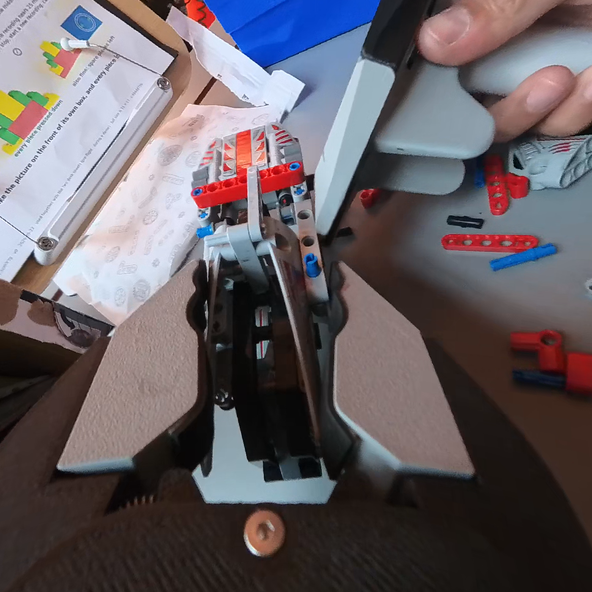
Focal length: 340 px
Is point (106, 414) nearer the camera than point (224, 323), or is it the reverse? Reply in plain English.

The closer one is point (106, 414).

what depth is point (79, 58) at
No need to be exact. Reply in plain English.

Close to 30cm.

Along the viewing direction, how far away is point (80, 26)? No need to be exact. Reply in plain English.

Roughly 30cm.

